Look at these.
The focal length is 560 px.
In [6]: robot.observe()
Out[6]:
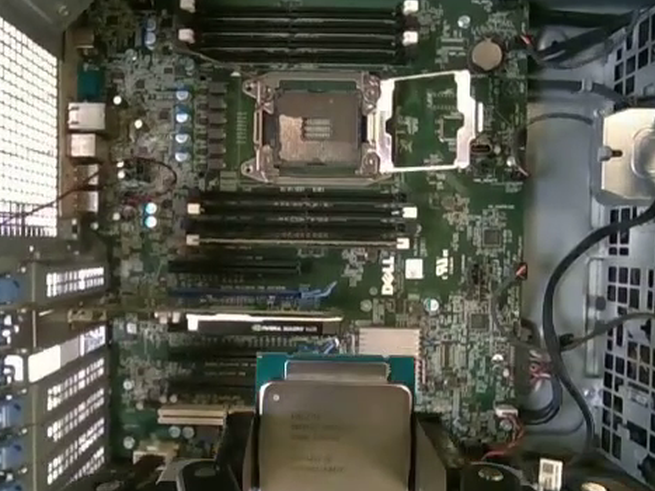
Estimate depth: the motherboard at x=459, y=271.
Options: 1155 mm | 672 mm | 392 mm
392 mm
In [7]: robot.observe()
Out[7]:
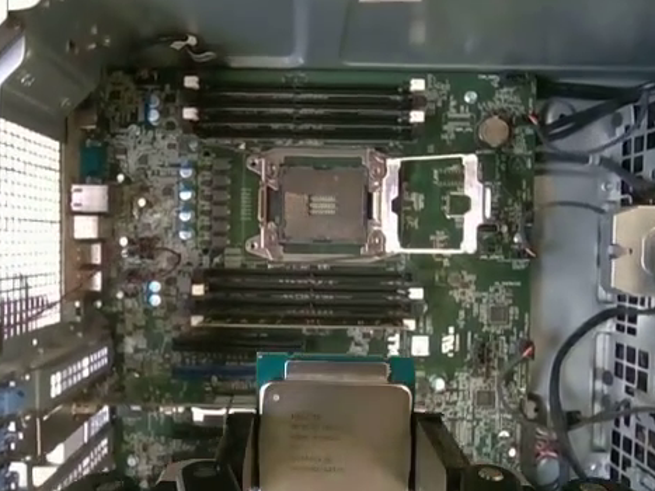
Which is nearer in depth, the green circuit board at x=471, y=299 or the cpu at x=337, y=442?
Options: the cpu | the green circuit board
the cpu
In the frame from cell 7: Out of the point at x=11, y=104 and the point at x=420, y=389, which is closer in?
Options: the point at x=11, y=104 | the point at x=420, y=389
the point at x=11, y=104
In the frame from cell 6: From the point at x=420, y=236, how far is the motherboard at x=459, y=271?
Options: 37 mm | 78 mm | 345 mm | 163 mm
37 mm
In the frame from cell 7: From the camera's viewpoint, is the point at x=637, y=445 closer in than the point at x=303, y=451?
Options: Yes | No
No
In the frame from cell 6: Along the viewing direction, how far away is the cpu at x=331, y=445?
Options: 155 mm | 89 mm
155 mm
